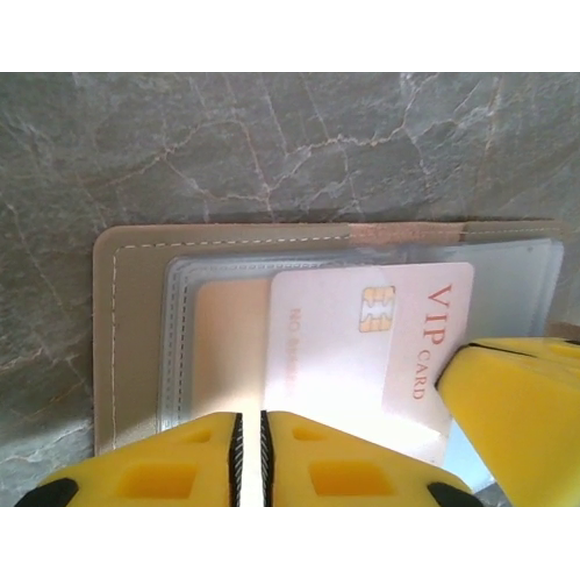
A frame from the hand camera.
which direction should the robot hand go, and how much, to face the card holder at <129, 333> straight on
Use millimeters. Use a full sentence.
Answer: The sideways and vertical offset from the gripper's axis to the card holder at <129, 333> is 25 mm to the left and 18 mm up.
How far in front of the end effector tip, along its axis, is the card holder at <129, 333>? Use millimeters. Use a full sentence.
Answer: In the pointing direction, the distance still to close between the jaws and the card holder at <129, 333> is 9 mm.
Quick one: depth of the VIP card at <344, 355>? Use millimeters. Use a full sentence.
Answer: The distance between the lens and the VIP card at <344, 355> is 117 mm.
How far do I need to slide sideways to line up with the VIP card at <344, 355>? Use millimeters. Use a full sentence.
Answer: The lateral move that lines the hand up with the VIP card at <344, 355> is 24 mm to the right.
